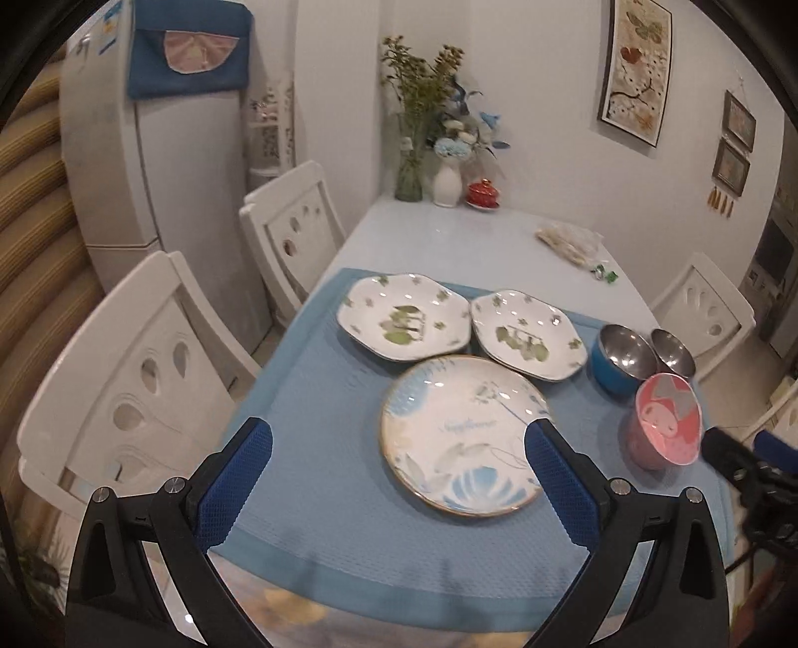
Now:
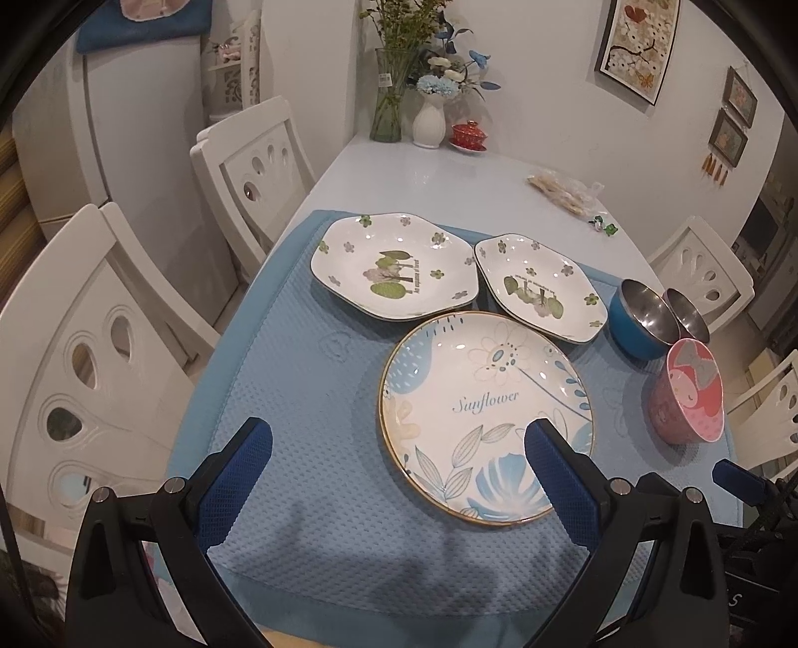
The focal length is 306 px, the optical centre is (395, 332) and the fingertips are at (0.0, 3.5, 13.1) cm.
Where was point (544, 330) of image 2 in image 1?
[523, 371]
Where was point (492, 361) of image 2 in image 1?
[476, 395]
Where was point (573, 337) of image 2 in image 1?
[550, 377]
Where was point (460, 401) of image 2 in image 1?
[446, 424]
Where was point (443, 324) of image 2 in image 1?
[437, 365]
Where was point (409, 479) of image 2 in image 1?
[399, 477]
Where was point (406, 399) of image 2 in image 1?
[403, 420]
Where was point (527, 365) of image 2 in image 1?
[506, 399]
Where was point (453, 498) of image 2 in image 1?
[432, 493]
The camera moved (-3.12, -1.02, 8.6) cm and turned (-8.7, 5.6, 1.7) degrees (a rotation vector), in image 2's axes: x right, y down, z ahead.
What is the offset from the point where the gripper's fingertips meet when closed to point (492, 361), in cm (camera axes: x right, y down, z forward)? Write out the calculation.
Match in image 1: (476, 395)
Lens distortion: small
With the camera's turn undone = (476, 395) rotated by (8.7, -5.6, -1.7) degrees = (445, 345)
Parallax in x = 445 − 492 = -47 px
Pixels from centre = 445 − 395 = 50 px
Depth = (focal length × move right − pixels from centre × move ahead) ÷ parallax = (306 × (-3.12) − 50 × 8.6) ÷ (-47) = (-954.72 − 430) ÷ (-47) = -1384.72 ÷ (-47) = 29.5 cm
Right of the camera ≈ 9.7 cm
Down from the camera ≈ 2.9 cm
Offset = (right, down, depth) − fingertips = (9.7, 2.9, 29.5) − (0.0, 3.5, 13.1) = (9.7, -0.6, 16.4) cm
Would the fingertips close on that exact spot? no
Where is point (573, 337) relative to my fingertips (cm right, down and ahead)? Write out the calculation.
Match in image 1: (550, 377)
Lens distortion: too large to triangulate
Depth by eye ≈ 30.2 cm
Right of the camera ≈ 20.0 cm
Down from the camera ≈ 0.6 cm
Offset = (right, down, depth) − fingertips = (20.0, 0.6, 30.2) − (0.0, 3.5, 13.1) = (20.0, -2.9, 17.1) cm
Would the fingertips close on that exact spot? no
